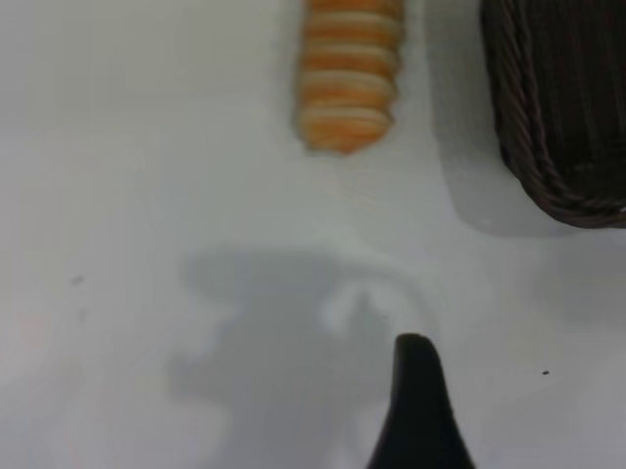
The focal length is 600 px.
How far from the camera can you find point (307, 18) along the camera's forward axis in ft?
1.217

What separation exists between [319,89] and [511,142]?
0.115 metres

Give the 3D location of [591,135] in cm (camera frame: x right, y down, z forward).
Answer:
(17.5, -6.9, 39.0)

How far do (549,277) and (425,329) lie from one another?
88 mm

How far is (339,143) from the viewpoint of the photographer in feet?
1.200

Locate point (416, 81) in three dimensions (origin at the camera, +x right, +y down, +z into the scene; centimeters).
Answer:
(6.4, -10.6, 39.8)

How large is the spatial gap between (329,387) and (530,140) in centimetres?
19.0

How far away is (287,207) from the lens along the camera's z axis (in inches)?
15.20

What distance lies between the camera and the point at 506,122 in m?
0.323

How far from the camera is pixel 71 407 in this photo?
1.211ft

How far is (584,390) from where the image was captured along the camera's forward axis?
38.7 cm

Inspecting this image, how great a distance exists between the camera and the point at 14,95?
383 mm

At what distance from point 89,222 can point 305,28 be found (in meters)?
0.181

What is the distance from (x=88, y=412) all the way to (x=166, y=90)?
208 millimetres

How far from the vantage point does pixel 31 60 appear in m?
0.385

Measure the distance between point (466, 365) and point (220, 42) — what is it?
10.34 inches

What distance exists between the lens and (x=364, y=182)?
0.390 m

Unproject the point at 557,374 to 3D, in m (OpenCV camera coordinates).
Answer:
(0.152, 0.085, 0.387)
